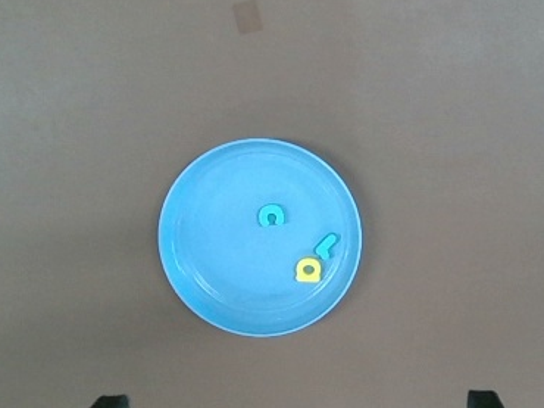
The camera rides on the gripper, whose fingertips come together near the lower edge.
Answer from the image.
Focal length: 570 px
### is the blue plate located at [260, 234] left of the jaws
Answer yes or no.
yes

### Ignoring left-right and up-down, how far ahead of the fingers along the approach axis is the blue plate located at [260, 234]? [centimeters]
41.0

